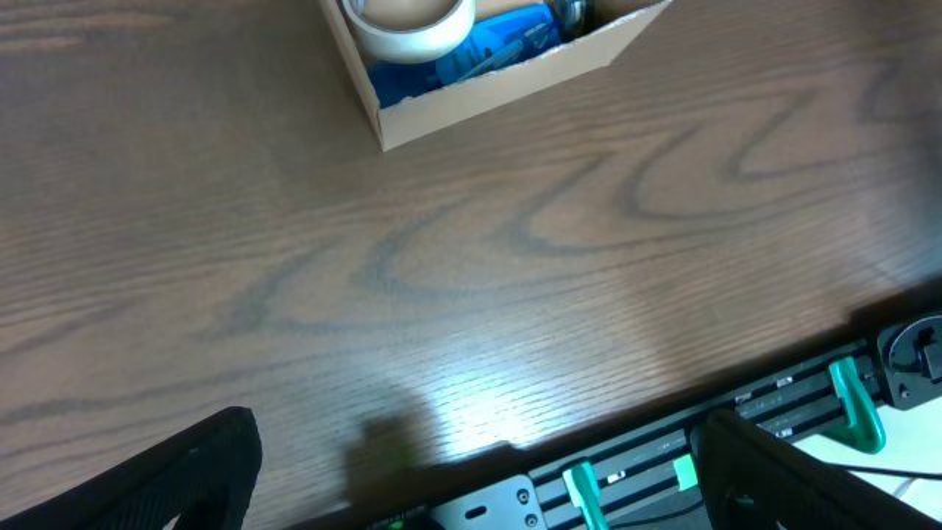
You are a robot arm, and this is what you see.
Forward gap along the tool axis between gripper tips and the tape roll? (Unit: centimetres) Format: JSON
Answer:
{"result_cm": 27.6}
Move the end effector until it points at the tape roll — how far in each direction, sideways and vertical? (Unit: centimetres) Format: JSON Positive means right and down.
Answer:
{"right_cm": -3.6, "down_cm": -6.6}
